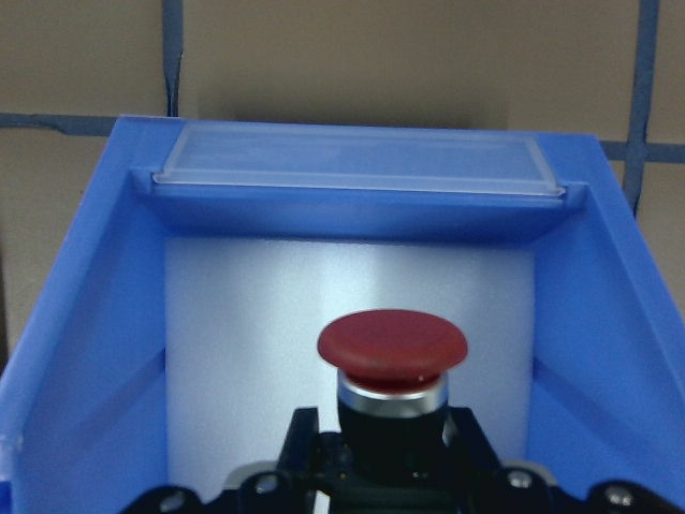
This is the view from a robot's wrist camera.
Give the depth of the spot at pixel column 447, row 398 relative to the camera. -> The camera is separated from the spot at pixel column 447, row 398 by 13.9 centimeters.
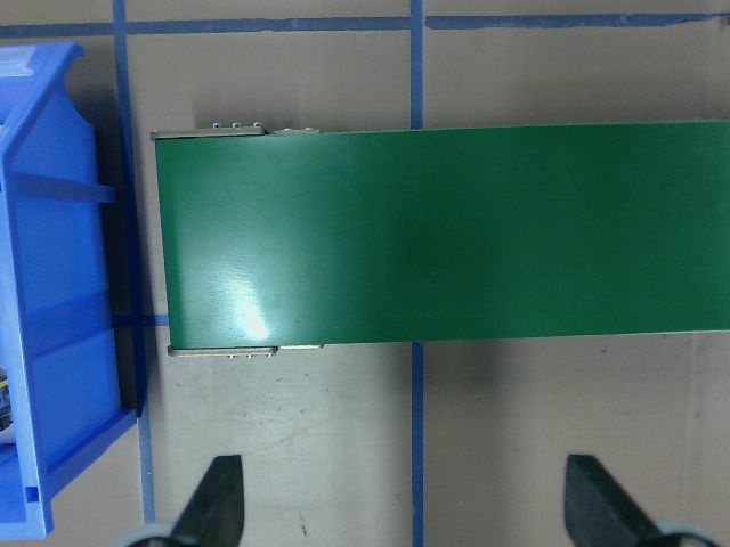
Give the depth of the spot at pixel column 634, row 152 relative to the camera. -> The camera is separated from the spot at pixel column 634, row 152 by 37.2 centimeters.
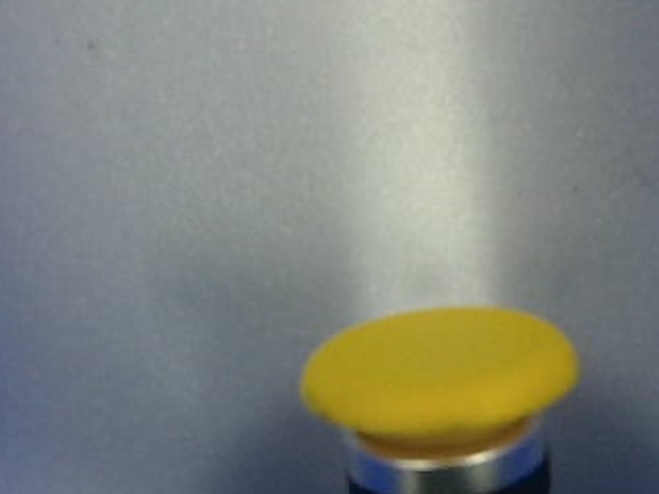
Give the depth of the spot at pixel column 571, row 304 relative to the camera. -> The camera is separated from the spot at pixel column 571, row 304 by 16.1 centimeters.
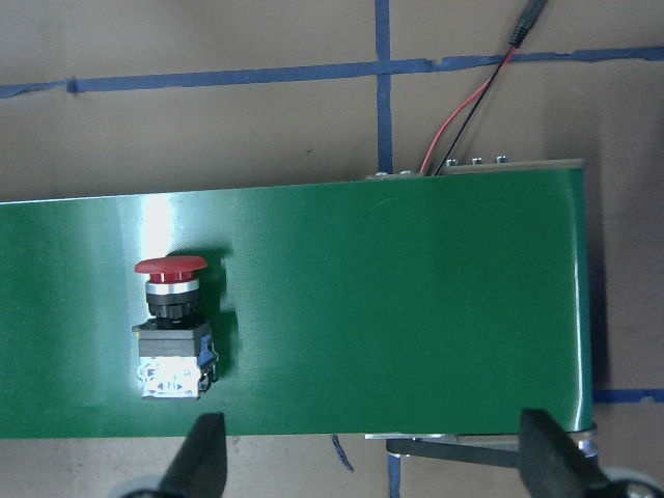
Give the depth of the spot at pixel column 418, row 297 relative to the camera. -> The camera is separated from the spot at pixel column 418, row 297 by 28.4 centimeters.
